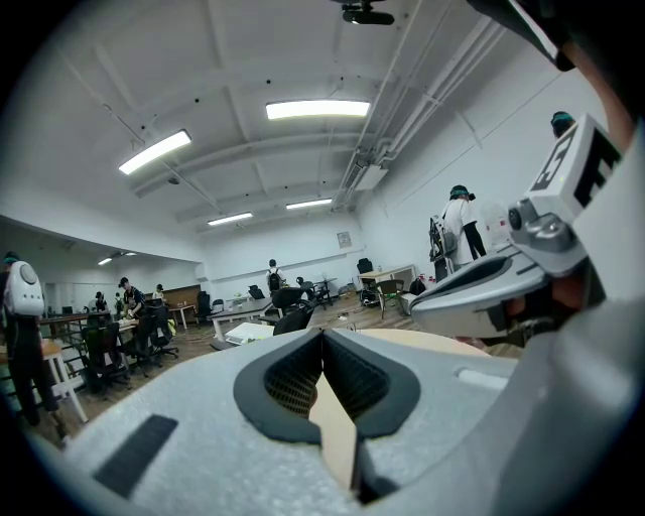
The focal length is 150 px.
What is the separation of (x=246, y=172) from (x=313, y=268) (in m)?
3.415

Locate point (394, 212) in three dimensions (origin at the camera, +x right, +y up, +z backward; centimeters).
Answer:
(172.5, 99.1, -339.5)

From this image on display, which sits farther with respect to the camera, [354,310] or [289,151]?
[354,310]

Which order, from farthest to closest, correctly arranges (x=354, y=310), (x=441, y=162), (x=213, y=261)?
(x=213, y=261) → (x=354, y=310) → (x=441, y=162)

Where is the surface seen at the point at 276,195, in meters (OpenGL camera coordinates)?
(-1.254, 1.595, -3.915)

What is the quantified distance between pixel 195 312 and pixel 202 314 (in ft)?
1.254

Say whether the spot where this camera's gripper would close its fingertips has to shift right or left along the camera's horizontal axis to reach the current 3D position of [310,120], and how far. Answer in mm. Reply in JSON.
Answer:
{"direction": "left", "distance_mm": 209}

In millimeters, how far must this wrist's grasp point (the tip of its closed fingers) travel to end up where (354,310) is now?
3517

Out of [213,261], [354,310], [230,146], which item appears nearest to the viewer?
[230,146]

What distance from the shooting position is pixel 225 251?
4562 mm

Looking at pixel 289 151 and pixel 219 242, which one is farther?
pixel 219 242

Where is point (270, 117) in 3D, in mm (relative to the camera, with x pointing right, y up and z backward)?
(-580, 1520, -1313)

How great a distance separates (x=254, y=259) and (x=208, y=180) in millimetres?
2729

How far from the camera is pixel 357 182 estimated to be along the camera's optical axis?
3.437 meters

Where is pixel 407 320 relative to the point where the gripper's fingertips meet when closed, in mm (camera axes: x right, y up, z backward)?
(1337, -1020, -2005)

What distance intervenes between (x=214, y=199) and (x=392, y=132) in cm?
440.4

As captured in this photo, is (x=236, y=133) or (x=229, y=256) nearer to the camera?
(x=236, y=133)

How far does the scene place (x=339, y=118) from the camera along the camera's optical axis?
211.6cm

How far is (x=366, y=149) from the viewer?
2710 millimetres

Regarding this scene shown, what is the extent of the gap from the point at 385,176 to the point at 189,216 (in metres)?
5.351

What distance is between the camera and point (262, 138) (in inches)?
89.02

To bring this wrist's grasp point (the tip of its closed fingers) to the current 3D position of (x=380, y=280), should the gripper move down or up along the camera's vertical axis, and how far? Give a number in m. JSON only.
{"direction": "down", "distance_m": 0.533}

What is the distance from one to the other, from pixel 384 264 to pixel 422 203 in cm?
219.1

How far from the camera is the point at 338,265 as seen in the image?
5.191m

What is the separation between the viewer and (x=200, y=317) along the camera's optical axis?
4.103 meters

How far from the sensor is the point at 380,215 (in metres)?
4.029

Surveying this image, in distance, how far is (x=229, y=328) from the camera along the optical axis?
3.406 m
